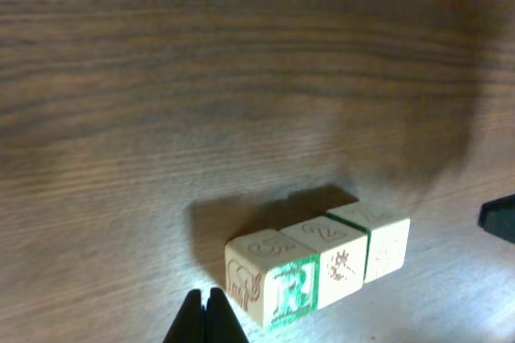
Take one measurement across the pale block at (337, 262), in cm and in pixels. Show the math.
Real span ~ 3.8 cm
Opposite edges: (316, 218), (352, 292)
Span in pixels = sqrt((352 - 316)**2 + (292 - 218)**2) = 82 px
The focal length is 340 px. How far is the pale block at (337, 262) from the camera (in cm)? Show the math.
Distance from the camera = focal length * real span / span in pixels = 340 * 3.8 / 82 = 15.8 cm
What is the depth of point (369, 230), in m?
0.159
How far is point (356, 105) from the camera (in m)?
0.174
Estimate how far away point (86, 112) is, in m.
0.115
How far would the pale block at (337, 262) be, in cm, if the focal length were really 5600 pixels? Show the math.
Distance from the camera = focal length * real span / span in pixels = 5600 * 3.8 / 82 = 259.5 cm
